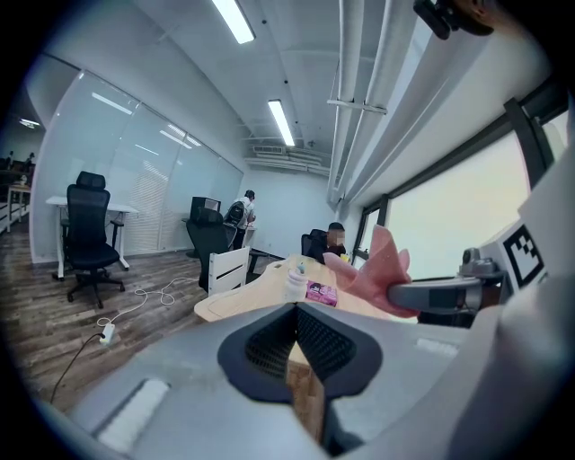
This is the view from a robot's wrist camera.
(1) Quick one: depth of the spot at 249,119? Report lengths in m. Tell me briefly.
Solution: 2.612 m, roughly.
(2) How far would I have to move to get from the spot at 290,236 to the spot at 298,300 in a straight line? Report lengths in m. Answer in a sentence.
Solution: I get 3.436 m.
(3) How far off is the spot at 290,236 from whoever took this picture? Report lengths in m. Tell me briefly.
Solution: Somewhere near 3.818 m.
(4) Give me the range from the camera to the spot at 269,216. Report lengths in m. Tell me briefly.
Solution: Around 3.961 m.
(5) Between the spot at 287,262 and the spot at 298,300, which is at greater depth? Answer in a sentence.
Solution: The spot at 287,262 is the more distant one.
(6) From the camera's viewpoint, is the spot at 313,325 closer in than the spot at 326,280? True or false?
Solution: True.
